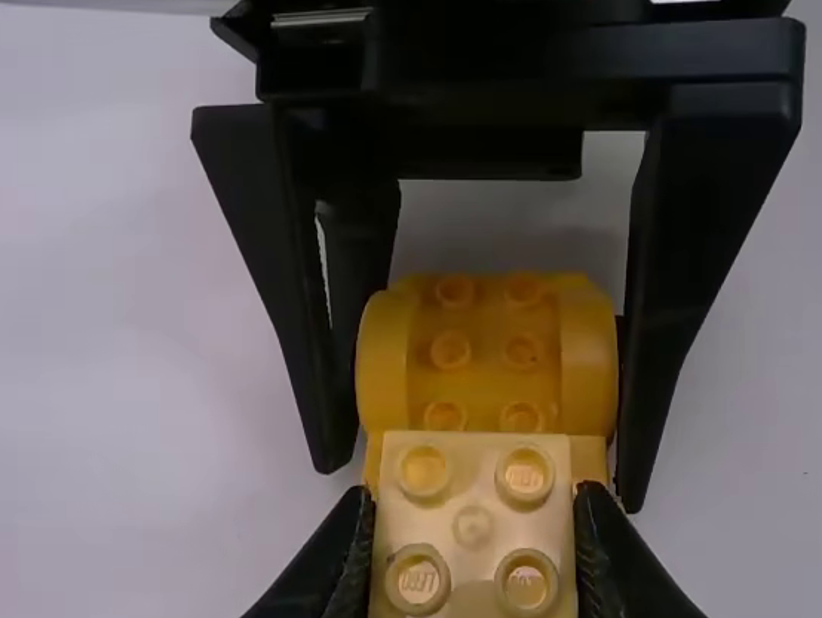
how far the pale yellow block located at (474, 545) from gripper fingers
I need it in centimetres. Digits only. 0.7
